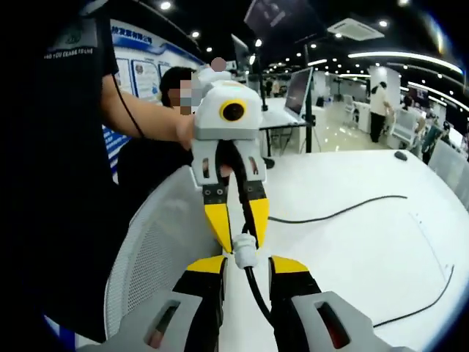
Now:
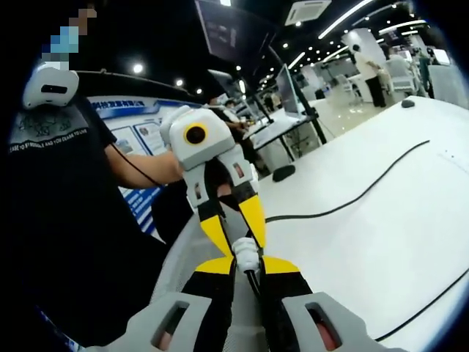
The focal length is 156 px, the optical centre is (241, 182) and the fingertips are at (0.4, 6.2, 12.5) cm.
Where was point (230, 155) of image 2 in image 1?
[248, 145]
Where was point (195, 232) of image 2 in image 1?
[165, 197]
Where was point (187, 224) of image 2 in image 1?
[160, 188]
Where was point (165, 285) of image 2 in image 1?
[127, 253]
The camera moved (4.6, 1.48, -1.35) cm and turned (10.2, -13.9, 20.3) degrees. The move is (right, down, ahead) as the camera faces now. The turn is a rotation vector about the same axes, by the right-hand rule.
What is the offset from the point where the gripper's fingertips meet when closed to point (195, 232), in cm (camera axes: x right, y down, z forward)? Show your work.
Same point in image 1: (165, 197)
Lens distortion: too large to triangulate
Estimated depth ≈ 31.5 cm
Right of the camera ≈ -10.0 cm
Down from the camera ≈ 10.7 cm
Offset = (right, down, depth) - fingertips = (-10.0, 10.7, 31.5) - (0.4, 6.2, 12.5) = (-10.4, 4.5, 19.0) cm
Between the fingers? no
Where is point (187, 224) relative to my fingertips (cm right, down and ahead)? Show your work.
Same point in image 1: (160, 188)
Lens distortion: too large to triangulate
Estimated depth ≈ 32.5 cm
Right of the camera ≈ -12.0 cm
Down from the camera ≈ 9.4 cm
Offset = (right, down, depth) - fingertips = (-12.0, 9.4, 32.5) - (0.4, 6.2, 12.5) = (-12.4, 3.2, 20.0) cm
Between the fingers? no
